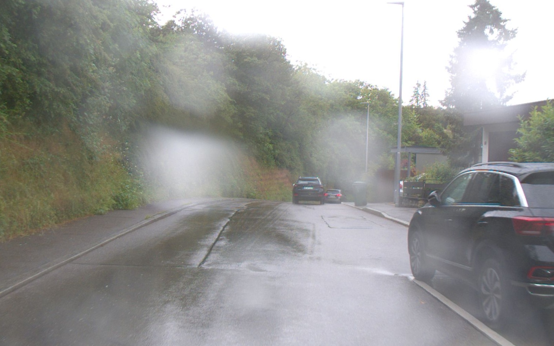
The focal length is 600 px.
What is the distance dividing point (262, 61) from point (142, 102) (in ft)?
105

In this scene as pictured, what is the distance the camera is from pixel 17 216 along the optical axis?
433 inches

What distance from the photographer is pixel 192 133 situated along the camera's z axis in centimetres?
3790

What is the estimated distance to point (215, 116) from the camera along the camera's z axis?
4688 centimetres

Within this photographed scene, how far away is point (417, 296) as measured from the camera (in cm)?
732

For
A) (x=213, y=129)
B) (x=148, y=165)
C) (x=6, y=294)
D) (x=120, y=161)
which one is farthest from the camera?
(x=213, y=129)

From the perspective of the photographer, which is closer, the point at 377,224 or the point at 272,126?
the point at 377,224

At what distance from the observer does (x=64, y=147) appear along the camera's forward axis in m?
16.0

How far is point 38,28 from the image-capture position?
42.6 feet

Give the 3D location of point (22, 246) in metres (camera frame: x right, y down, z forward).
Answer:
(-4.22, 1.17, 9.77)

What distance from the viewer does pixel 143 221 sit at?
1518 centimetres

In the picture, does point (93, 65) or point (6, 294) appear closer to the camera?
point (6, 294)

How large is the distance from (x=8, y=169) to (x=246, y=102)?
46068 millimetres

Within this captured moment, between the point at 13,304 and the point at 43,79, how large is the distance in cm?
773

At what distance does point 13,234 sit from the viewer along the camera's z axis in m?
10.8

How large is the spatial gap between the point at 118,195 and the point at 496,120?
11.8 meters

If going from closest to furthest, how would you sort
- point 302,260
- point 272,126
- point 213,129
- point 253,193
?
point 302,260 < point 213,129 < point 253,193 < point 272,126

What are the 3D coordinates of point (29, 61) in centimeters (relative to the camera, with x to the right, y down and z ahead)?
(-539, -231, 1278)

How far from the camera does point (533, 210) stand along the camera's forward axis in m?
5.27

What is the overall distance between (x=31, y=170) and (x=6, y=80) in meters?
2.11

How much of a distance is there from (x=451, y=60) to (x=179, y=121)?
1486 centimetres

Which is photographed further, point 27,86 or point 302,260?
point 27,86

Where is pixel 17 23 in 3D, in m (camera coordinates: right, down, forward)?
(-5.65, -3.09, 12.72)
